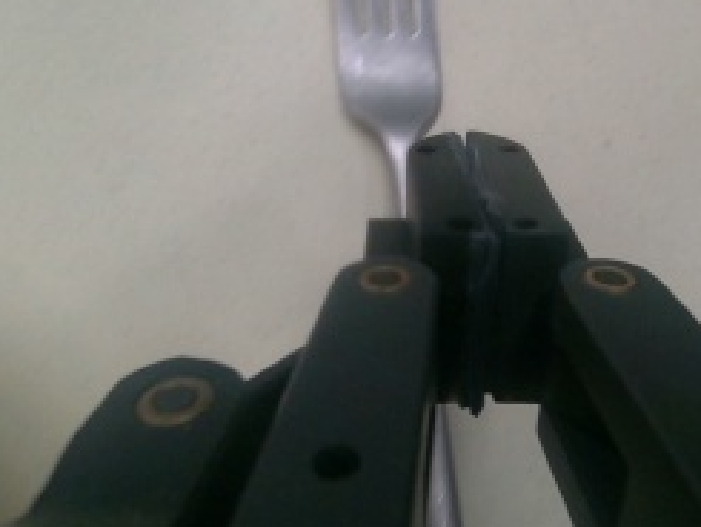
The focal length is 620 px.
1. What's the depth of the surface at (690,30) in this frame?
Depth: 0.151 meters.
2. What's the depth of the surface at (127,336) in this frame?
Depth: 0.132 meters.
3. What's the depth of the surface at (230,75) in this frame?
Depth: 0.140 meters.
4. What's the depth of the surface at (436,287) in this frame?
Depth: 0.079 meters.
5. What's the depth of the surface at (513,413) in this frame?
Depth: 0.138 meters.
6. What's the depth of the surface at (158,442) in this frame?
Depth: 0.061 meters.
